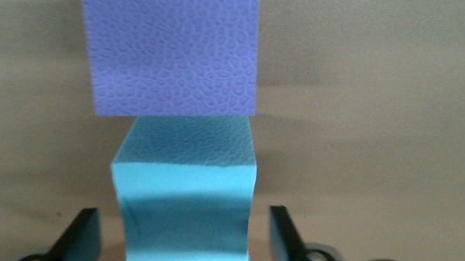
From the jaws, how far left or right is the blue block @ (186,209) in m? Number only. Use signs: + is left.
-0.002
What left/right and up/down correction puts the purple block @ (170,28) dead ahead of the jaws in m? Number only. Count left and down as positive.
[0.002, -0.087]
In the gripper's own frame, what's the up/down move from the current aim to the blue block @ (186,209) in m? Number only. Count down as positive.
-0.017
Camera-to-blue block @ (186,209) range in m? Number only.
0.138
